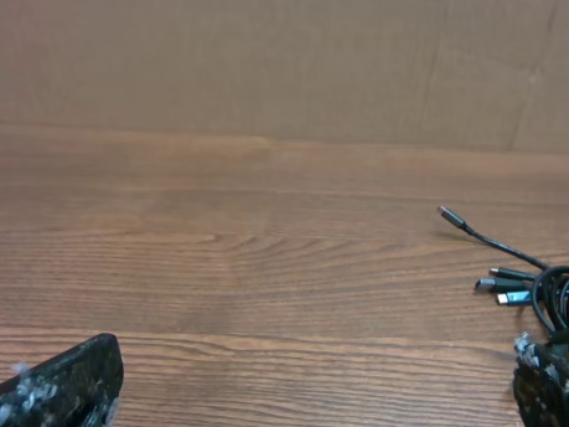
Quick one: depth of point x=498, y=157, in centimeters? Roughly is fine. 56 centimeters
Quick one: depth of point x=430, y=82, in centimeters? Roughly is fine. 55 centimeters
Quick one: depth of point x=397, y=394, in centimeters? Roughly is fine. 25 centimeters
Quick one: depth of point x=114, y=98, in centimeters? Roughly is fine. 60 centimeters
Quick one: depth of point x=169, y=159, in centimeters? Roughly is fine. 54 centimeters
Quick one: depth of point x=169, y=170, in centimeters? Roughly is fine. 51 centimeters
